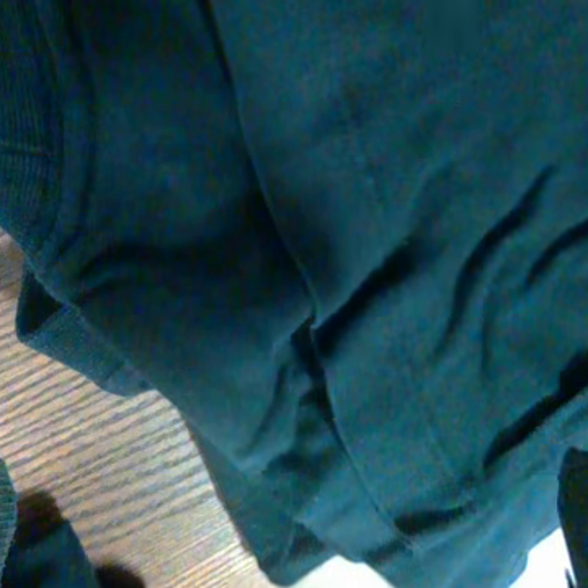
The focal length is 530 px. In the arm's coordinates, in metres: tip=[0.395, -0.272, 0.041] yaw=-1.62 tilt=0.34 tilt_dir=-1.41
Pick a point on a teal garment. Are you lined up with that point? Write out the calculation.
Teal garment: pixel (322, 193)
Where the gripper would land: (232, 423)
Gap right in the picture: about 0.025 m
Gap up in the picture: about 0.045 m
Picture right, in the arm's axes = (cos(yaw), sin(yaw)) = (cos(-1.62), sin(-1.62)) = (-0.049, -0.999)
Picture up, in the arm's axes = (-sin(yaw), cos(yaw)) = (0.999, -0.049)
Move = gap right * picture right + gap up * picture up = 0.025 * (-0.049, -0.999) + 0.045 * (0.999, -0.049) = (0.044, -0.027) m
Goal = tip + move = (0.395, -0.272) + (0.044, -0.027) = (0.439, -0.299) m
Length of the move = sqrt(0.044^2 + (-0.027)^2) = 0.052 m
Lined up (within 0.02 m)? 0.052 >= 0.02, so no
